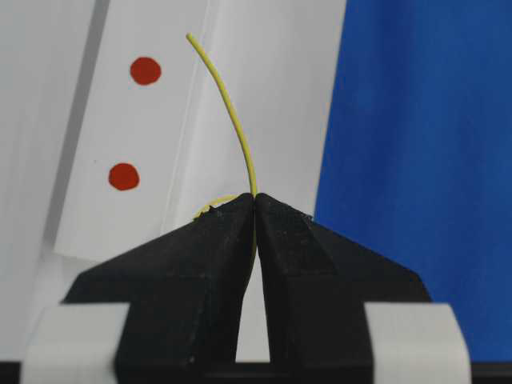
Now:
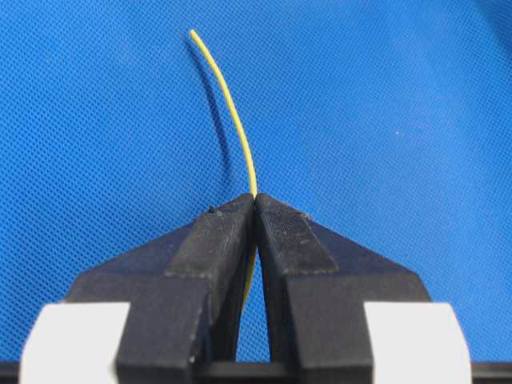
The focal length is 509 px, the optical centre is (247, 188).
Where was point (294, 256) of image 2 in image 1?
on the gripper
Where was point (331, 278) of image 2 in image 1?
on the gripper
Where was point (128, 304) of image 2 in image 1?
on the gripper
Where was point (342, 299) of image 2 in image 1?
on the gripper
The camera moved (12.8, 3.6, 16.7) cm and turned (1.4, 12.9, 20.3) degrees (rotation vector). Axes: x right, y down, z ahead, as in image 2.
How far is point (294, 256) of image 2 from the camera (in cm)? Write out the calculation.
Match in image 1: it moves with the camera, so can't triangulate
Estimated depth ≈ 9.0 cm
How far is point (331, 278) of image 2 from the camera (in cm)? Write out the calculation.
Match in image 1: it moves with the camera, so can't triangulate
Estimated depth ≈ 7.6 cm
